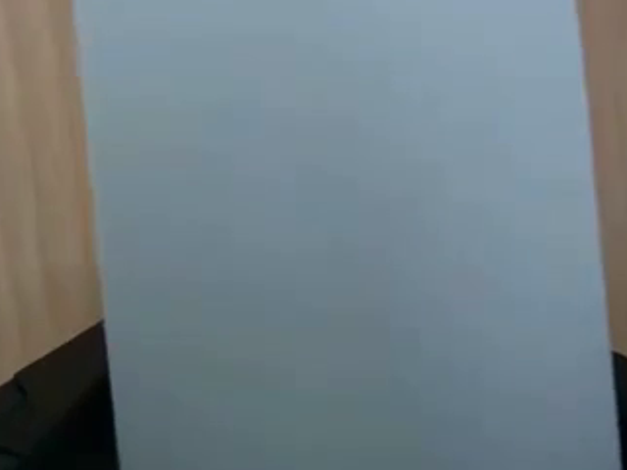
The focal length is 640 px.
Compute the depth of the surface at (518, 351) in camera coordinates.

0.067 m

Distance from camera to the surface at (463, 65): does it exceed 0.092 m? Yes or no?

no

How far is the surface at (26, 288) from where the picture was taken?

0.111 m

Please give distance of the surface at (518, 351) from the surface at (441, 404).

0.010 m

